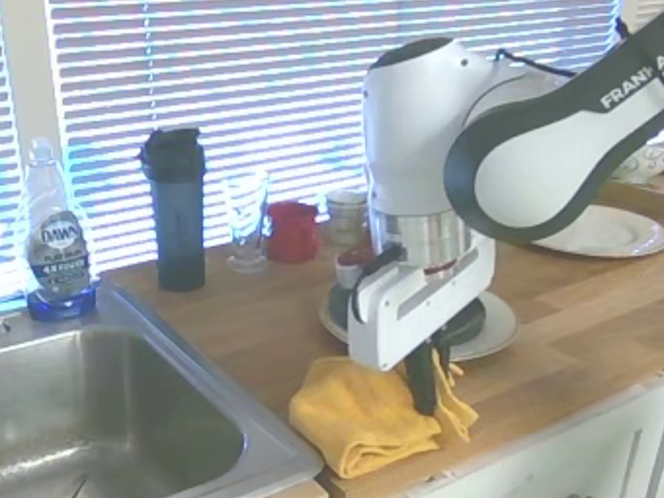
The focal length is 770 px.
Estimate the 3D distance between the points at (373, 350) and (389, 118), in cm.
19.4
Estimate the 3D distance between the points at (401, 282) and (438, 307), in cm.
7.4
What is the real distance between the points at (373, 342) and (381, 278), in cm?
5.6
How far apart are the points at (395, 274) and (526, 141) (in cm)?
17.9
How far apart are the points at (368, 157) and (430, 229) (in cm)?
8.1
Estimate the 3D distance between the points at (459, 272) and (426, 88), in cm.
19.9
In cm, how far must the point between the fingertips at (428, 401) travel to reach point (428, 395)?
1.9
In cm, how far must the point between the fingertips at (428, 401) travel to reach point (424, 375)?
4.4
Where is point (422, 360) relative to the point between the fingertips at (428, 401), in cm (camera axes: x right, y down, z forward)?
-1.7, -4.4, -4.3
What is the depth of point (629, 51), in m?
0.487
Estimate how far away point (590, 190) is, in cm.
52.3
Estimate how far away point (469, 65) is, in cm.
60.6
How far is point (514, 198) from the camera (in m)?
0.527
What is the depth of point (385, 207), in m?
0.661
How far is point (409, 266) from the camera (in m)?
0.675
